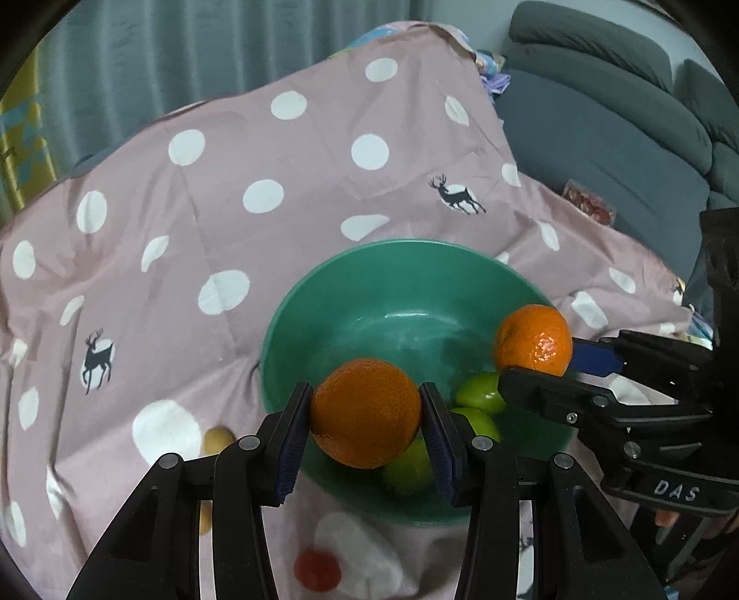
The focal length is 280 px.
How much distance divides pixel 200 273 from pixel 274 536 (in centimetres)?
30.7

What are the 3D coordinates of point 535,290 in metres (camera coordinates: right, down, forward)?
(0.130, -0.019, 0.192)

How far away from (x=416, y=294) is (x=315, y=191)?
0.28m

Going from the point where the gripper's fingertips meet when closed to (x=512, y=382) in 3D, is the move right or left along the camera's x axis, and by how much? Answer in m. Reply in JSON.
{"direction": "right", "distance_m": 0.064}

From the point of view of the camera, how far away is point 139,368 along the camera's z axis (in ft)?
0.75

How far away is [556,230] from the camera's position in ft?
1.45

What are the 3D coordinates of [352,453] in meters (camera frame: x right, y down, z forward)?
(-0.005, 0.049, 0.092)

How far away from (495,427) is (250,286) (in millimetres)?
280

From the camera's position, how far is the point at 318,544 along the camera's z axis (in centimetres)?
14.0

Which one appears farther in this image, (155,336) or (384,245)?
(155,336)

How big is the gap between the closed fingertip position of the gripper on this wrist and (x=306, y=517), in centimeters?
10.7

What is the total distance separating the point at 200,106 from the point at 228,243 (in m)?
0.30

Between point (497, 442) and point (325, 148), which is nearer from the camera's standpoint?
point (497, 442)

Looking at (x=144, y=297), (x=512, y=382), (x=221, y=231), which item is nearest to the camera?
(x=512, y=382)

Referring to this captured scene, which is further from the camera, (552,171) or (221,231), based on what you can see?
(552,171)

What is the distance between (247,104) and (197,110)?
95mm

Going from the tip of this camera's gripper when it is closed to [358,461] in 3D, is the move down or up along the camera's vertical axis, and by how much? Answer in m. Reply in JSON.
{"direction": "down", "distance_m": 0.018}

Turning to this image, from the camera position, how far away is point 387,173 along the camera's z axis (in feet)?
1.49

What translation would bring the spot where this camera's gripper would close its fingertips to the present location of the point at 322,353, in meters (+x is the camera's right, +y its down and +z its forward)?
(-0.037, -0.003, 0.099)

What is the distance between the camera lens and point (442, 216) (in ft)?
1.34

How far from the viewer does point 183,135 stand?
0.34 meters

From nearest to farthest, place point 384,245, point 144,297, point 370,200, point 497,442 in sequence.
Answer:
point 497,442
point 384,245
point 144,297
point 370,200

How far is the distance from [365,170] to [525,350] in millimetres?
438

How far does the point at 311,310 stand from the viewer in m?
0.21

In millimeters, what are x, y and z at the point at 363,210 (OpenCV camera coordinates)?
(-5, -156, 405)

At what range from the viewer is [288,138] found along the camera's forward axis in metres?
0.41

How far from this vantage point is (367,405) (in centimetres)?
9.5
